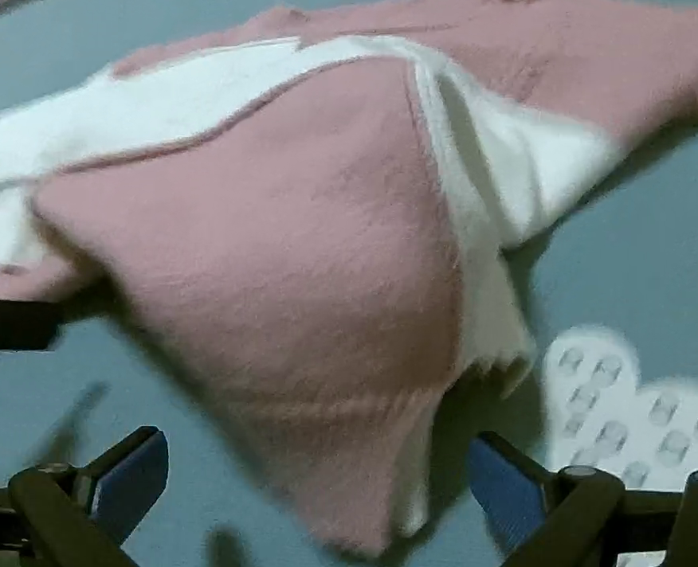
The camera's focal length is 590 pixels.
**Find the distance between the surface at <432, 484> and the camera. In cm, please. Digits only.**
17.2

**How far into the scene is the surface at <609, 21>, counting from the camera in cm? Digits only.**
36.7

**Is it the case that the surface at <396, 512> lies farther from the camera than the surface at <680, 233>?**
Nope

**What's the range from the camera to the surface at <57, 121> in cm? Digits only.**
42.8

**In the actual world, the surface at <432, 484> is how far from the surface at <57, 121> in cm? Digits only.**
41.2

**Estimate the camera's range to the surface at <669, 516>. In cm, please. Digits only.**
7.9

